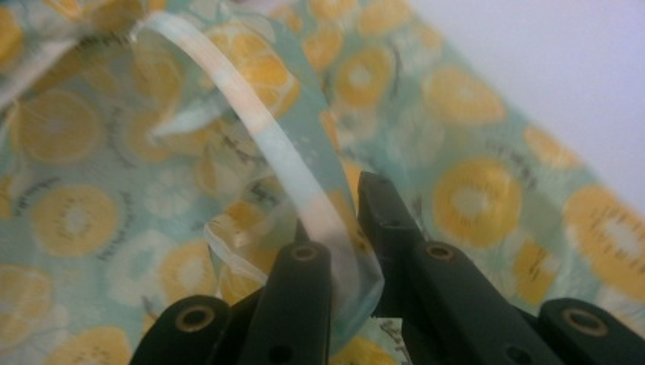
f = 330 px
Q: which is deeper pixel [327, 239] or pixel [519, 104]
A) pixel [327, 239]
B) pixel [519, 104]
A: B)
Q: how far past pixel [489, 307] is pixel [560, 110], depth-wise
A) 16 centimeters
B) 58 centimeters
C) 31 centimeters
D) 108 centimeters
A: A)
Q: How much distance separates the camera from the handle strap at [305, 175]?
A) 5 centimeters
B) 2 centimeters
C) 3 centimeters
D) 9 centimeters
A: D)
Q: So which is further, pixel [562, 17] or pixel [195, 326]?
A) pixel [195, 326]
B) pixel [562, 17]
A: B)
